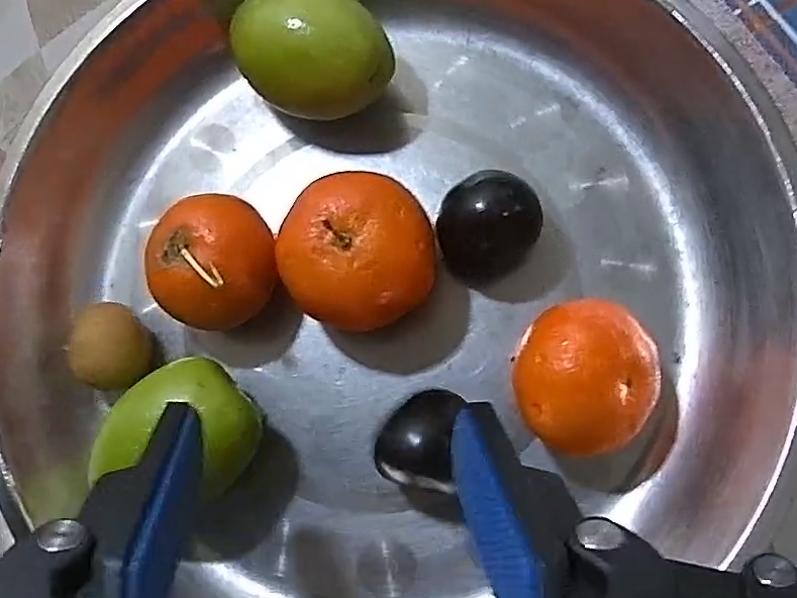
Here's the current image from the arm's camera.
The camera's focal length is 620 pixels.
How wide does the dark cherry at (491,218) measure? Looks like 28 mm.
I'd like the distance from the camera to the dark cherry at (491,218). It's about 144 mm away.
